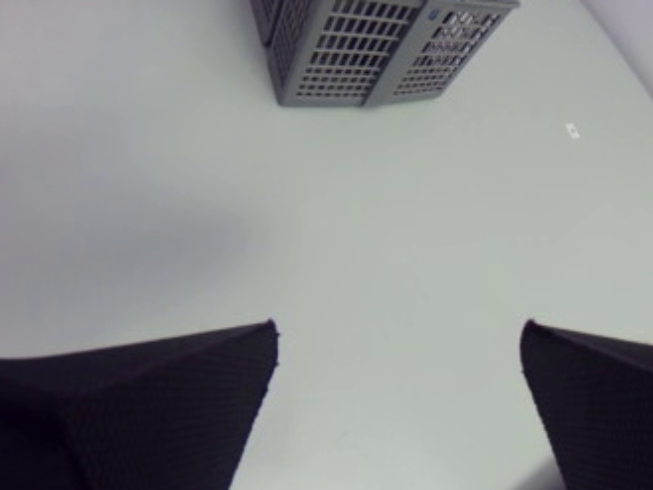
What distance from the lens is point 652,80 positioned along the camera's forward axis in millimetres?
524

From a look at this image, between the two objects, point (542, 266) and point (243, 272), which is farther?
point (542, 266)

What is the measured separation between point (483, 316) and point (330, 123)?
0.576ft

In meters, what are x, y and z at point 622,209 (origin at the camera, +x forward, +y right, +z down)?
(0.390, 0.300, -0.034)

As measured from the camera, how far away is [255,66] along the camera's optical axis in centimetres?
32.2

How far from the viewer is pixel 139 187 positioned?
0.26m

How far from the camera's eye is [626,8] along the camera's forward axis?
0.52m

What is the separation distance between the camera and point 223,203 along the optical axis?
0.28 meters

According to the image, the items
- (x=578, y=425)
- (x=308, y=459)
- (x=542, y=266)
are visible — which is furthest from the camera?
(x=542, y=266)

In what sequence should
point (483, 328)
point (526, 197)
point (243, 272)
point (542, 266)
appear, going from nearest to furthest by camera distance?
point (243, 272) < point (483, 328) < point (542, 266) < point (526, 197)

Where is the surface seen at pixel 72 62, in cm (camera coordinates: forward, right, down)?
(27.9, -19.6, -12.9)

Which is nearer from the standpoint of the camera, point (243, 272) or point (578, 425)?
point (578, 425)

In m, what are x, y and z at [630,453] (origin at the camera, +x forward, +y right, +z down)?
(0.054, 0.046, 0.035)

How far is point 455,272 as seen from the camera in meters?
0.30

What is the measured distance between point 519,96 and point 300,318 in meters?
0.32

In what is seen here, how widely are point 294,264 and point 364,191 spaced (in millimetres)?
75

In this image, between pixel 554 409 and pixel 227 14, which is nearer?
pixel 554 409

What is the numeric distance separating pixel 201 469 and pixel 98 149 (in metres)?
0.25

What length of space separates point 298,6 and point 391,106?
0.13 metres

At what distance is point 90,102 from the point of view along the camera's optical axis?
0.27 metres

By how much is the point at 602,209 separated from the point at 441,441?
0.28 meters

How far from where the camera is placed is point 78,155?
0.26 m

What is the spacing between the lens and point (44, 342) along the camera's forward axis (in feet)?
0.70
